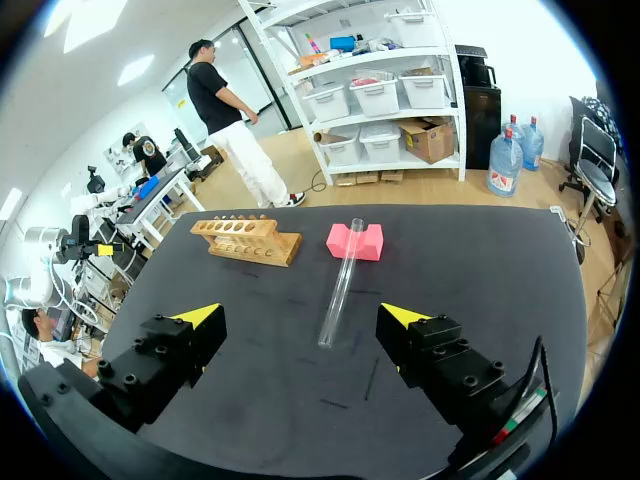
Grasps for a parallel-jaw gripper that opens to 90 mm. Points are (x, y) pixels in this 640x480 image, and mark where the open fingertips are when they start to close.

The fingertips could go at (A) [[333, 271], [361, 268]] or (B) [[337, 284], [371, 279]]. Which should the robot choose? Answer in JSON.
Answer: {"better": "A", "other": "off_balance"}

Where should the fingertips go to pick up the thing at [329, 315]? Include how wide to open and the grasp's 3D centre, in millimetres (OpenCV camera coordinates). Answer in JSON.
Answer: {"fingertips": [[333, 275], [361, 272]], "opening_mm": 43, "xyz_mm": [61, 63, 312]}

